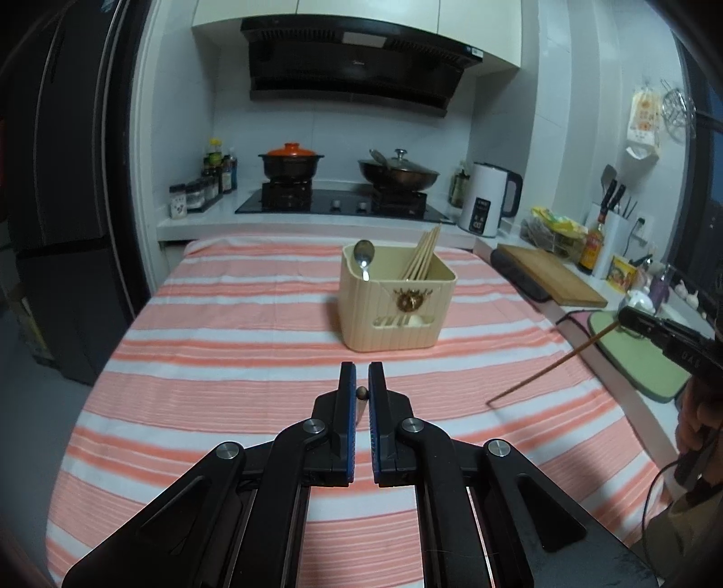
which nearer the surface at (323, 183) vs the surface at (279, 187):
The surface at (279, 187)
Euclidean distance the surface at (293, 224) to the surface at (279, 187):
30.8cm
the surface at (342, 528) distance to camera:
20.1cm
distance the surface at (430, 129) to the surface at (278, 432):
143.0cm
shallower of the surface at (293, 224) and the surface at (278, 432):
The surface at (278, 432)
